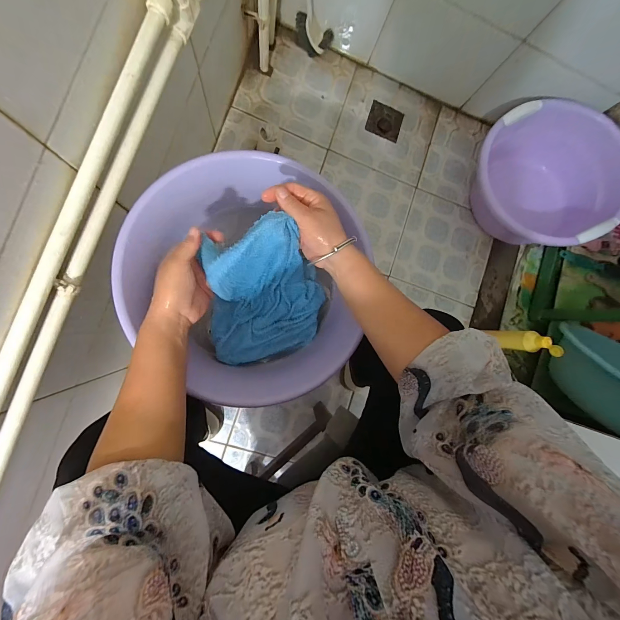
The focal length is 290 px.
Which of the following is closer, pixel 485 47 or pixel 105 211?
pixel 105 211

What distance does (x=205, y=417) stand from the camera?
708 mm

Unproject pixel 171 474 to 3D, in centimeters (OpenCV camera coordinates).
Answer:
(-13.4, 15.9, 28.2)

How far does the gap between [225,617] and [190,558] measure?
59 mm

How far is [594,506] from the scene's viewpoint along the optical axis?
175 millimetres

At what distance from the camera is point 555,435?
0.270 metres

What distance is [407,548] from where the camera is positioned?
213 mm

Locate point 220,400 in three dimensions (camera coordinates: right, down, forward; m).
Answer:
(-0.131, 0.132, 0.423)

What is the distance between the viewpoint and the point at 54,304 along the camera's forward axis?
386 millimetres

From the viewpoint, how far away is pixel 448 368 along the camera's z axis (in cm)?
31.7

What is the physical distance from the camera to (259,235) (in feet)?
1.183

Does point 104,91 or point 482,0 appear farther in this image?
point 482,0

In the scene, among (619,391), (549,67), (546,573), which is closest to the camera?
(546,573)

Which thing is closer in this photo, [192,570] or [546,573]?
[546,573]

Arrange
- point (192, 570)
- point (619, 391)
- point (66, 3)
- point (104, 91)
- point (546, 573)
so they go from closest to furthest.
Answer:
1. point (546, 573)
2. point (192, 570)
3. point (66, 3)
4. point (104, 91)
5. point (619, 391)

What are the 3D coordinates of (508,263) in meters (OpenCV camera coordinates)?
(0.639, -0.149, 0.936)

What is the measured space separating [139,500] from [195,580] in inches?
3.17

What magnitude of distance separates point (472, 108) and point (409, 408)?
3.338 ft

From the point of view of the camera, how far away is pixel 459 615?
0.168m

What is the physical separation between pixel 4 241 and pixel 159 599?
366mm

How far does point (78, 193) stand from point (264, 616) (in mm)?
473

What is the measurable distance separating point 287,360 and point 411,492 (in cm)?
28.4

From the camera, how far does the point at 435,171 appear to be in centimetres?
93.0
